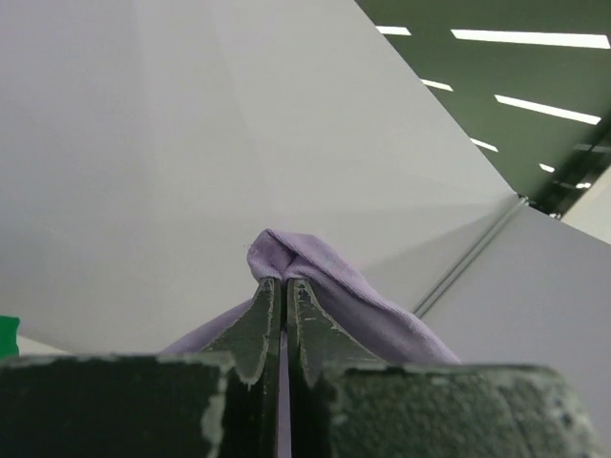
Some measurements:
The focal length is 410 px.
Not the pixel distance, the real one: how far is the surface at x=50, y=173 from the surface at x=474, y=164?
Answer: In the real scene, the surface at x=50, y=173 and the surface at x=474, y=164 are separated by 38.0in, point to point.
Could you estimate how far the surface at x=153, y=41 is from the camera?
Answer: Along the camera's viewing axis, the surface at x=153, y=41 is 27.8in out.
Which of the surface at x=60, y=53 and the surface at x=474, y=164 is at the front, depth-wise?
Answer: The surface at x=60, y=53 and the surface at x=474, y=164 differ in depth, and the closer of them is the surface at x=60, y=53.
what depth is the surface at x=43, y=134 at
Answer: Seen from the camera, the surface at x=43, y=134 lies at a depth of 27.5in.
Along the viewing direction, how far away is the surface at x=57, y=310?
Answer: The surface at x=57, y=310 is at a depth of 32.8in.
